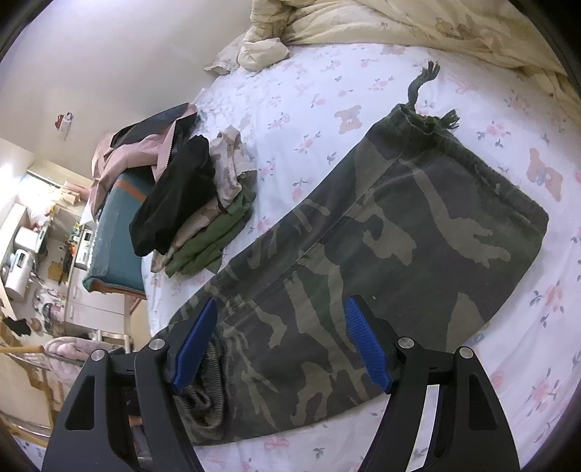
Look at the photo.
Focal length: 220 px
Using depth, how far is the surface at (107, 165) from the surface at (313, 369)?
Estimated: 44.0 inches.
Estimate depth: the surface at (324, 377).
Roughly 8.3 inches from the viewpoint.
Is it the case that the surface at (331, 334) is closer to the camera than the surface at (107, 165)? Reply YES or NO.
YES
Let me know the depth of the surface at (177, 100).
45.0 inches.
Tell me how far into the scene the surface at (388, 88) sits, measured from the camera.
I'd say 10.8 inches.
